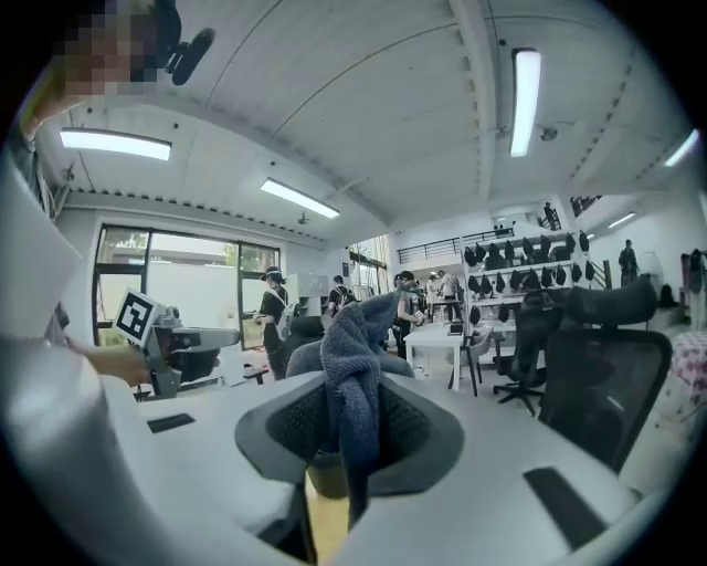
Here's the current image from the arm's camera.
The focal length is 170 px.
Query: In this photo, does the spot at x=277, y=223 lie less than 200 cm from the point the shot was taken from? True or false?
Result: False
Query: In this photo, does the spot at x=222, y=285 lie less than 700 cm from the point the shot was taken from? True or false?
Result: True
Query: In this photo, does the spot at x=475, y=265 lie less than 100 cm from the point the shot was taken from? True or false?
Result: False
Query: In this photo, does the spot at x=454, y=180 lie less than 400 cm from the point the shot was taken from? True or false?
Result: True
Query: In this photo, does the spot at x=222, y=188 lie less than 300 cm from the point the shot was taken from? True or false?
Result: True
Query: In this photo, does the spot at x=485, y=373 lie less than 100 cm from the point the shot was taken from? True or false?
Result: False
